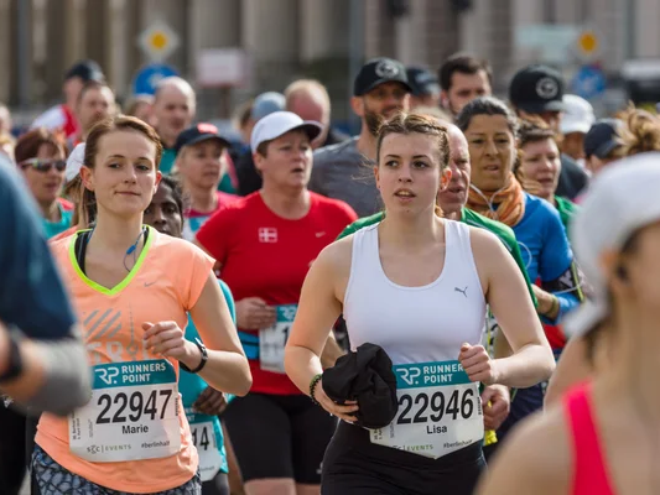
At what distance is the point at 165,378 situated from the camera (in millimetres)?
11123

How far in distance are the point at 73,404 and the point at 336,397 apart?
444 centimetres

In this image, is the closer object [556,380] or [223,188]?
[556,380]

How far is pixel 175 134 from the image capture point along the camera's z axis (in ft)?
74.2

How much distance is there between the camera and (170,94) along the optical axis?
74.3 feet

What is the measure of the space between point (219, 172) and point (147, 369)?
7.67 meters

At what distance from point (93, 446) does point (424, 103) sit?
12.1m

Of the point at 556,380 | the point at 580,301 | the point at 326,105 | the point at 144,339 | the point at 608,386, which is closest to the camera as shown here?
the point at 608,386

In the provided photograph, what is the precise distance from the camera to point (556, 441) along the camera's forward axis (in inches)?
237

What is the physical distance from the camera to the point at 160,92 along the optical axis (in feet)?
75.7

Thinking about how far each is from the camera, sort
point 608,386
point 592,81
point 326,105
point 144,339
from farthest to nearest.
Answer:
1. point 592,81
2. point 326,105
3. point 144,339
4. point 608,386

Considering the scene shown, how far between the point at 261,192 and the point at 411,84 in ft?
15.7

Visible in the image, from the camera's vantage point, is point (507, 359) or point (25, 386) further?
point (507, 359)

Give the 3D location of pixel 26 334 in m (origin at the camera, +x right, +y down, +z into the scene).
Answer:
(-0.56, 0.16, 6.49)

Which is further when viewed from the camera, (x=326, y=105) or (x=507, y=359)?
(x=326, y=105)

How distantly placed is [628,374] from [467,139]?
8757mm

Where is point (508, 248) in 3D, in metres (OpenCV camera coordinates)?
(0.62, 0.00, 12.14)

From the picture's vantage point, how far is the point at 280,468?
1459 centimetres

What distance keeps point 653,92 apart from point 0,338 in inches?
2004

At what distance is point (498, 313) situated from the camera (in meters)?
11.3

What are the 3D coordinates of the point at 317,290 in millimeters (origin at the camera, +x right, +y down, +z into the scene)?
(-40, 137, 11250)

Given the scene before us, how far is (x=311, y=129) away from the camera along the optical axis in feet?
55.1

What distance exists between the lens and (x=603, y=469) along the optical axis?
5.99 meters
